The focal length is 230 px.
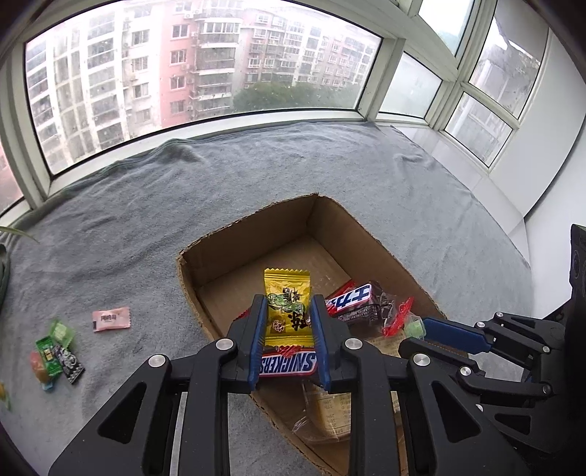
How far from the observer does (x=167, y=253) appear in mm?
230

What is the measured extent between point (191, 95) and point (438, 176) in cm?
66.0

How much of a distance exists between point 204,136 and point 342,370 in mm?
438

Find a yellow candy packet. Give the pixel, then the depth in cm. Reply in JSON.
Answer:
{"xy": [288, 293], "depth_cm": 12.8}

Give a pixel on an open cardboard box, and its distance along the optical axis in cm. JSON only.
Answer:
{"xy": [249, 220], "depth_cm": 20.2}

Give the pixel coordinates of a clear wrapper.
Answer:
[416,328]

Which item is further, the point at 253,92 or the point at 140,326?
the point at 253,92

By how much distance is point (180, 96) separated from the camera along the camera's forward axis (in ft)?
1.052

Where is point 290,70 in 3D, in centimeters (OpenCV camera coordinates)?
(0.5, -39.9, 40.7)

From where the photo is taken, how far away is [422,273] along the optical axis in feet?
0.941

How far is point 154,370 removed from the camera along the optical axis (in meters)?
0.059

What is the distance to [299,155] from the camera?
0.403m

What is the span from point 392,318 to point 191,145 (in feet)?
1.322

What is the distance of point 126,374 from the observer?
14.2 centimetres

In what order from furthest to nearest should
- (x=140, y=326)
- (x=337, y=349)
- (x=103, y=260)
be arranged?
1. (x=103, y=260)
2. (x=140, y=326)
3. (x=337, y=349)

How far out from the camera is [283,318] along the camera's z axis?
0.120 meters

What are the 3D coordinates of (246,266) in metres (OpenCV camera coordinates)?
(-0.045, 0.024, 0.237)

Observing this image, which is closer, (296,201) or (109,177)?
(296,201)

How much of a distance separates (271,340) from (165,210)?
23.7cm

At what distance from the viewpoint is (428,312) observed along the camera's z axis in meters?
0.186

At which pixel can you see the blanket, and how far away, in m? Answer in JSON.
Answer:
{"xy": [147, 220], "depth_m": 0.251}
